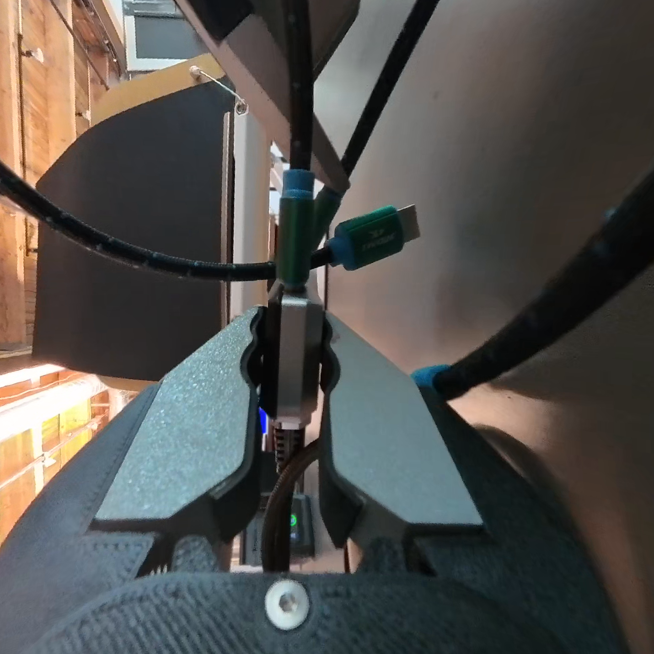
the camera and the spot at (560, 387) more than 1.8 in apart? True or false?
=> True
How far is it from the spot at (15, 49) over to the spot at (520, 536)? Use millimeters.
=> Approximately 5443 mm
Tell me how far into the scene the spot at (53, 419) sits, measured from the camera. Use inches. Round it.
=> Approximately 178 in
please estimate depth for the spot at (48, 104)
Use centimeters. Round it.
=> Approximately 455 cm
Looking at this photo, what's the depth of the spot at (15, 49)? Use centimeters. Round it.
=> Approximately 353 cm
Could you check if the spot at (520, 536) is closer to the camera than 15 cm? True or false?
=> True
